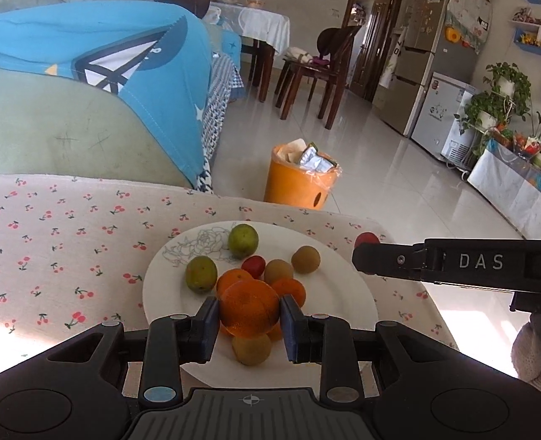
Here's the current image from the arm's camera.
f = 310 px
Could you tell me how far apart the spot at pixel (18, 257) and the spot at pixel (306, 371) really are?
~10.8 inches
I'm checking: the spot at pixel (210, 287) further than 4 inches from the camera? (Y/N)
Y
What's the range from the camera to the spot at pixel (220, 182)?
~44.0 inches
how far away is the spot at pixel (306, 371) from the camera in this shot
~8.1 inches
Tell me how far into the scene the spot at pixel (169, 1) sits, measured from the camera.
~58.5 inches
